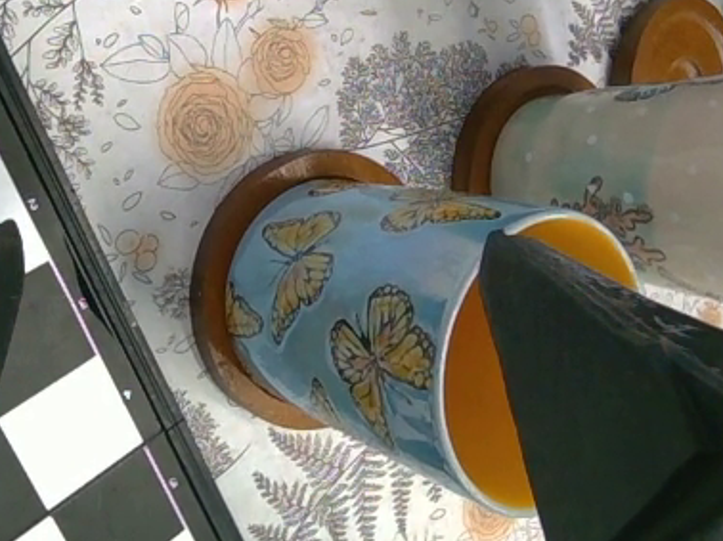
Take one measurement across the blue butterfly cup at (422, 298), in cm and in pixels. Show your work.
Actual size ≈ 7.7 cm
Edges: (358, 438), (469, 196)
Size in the image = sqrt((469 - 358)^2 + (438 - 196)^2) = 266 px
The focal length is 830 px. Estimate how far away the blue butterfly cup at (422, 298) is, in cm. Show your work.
Distance = focal length * actual size / size in the image = 830 * 7.7 / 266 = 24.0 cm
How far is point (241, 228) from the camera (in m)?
0.30
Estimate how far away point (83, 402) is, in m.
0.26
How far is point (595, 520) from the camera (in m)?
0.10
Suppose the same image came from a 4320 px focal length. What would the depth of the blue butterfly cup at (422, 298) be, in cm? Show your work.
Distance = focal length * actual size / size in the image = 4320 * 7.7 / 266 = 125.1 cm
